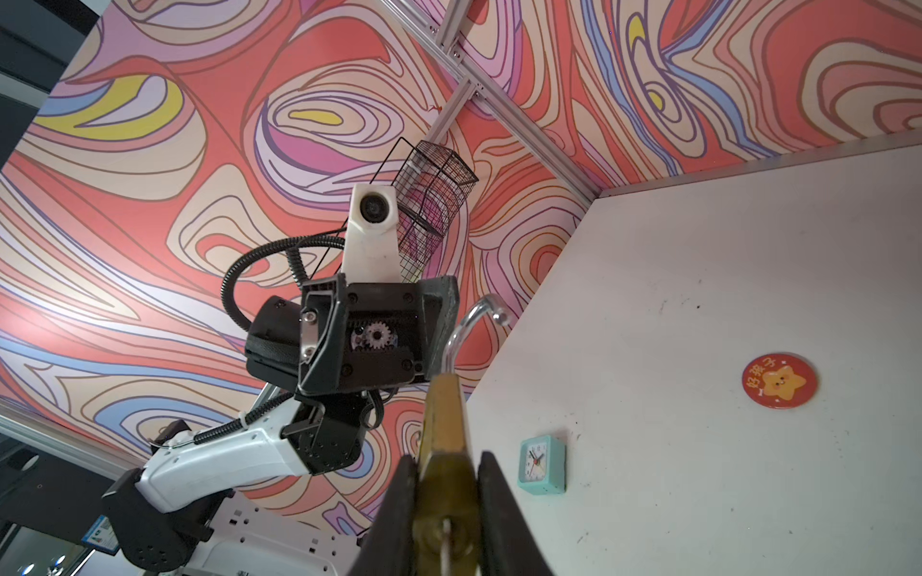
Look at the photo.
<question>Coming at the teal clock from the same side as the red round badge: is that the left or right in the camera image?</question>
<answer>Right.</answer>
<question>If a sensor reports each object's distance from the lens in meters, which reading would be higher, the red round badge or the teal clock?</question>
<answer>The teal clock.</answer>
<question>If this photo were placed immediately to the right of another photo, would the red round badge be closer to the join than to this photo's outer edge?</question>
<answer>No.</answer>
